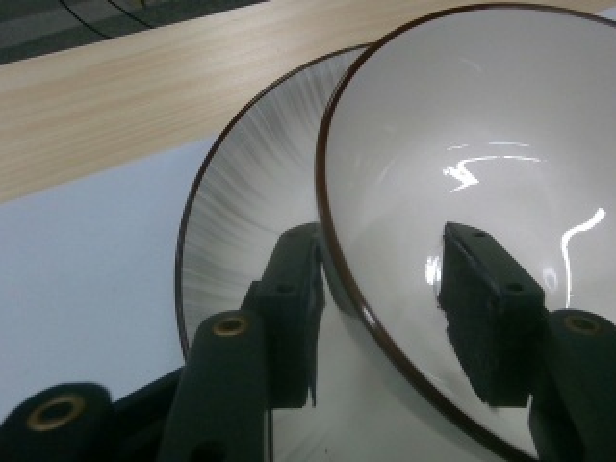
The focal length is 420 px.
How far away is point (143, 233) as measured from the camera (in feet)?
0.507

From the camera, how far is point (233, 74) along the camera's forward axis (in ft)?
0.742

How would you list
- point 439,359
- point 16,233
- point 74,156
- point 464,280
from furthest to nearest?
point 74,156 > point 16,233 > point 439,359 > point 464,280

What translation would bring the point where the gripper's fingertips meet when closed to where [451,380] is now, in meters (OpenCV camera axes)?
(0.018, 0.033, -0.005)

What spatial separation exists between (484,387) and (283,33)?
0.734 feet

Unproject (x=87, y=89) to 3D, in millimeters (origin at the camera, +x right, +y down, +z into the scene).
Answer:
(-111, -72, 219)

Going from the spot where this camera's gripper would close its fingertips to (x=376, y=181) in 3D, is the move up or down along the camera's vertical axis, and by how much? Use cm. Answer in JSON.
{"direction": "up", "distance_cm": 2.2}

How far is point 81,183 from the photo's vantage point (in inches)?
6.49

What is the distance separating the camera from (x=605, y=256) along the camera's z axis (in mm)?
122

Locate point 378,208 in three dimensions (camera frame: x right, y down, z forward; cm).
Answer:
(2.3, -0.7, 13.6)

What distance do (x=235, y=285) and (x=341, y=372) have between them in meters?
0.042

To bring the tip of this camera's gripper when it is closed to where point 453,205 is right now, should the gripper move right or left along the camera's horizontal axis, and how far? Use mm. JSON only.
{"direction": "right", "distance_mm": 32}

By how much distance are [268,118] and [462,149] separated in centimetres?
6.7

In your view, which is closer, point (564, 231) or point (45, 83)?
point (564, 231)

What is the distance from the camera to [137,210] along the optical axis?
15.9 centimetres

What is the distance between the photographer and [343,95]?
0.090 m

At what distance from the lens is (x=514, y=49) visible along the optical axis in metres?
0.117

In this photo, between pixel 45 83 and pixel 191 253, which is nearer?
pixel 191 253

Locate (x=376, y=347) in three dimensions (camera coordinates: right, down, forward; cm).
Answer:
(1.0, 1.7, 6.0)

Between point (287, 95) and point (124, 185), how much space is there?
0.235ft

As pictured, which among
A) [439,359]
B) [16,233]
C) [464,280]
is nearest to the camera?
[464,280]

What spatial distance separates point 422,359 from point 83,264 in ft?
0.382

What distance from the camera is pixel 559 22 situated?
0.107 m

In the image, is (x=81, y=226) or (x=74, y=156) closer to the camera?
(x=81, y=226)

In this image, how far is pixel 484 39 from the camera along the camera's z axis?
4.53 inches

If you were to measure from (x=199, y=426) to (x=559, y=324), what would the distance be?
2.16 inches

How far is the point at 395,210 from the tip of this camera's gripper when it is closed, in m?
0.033
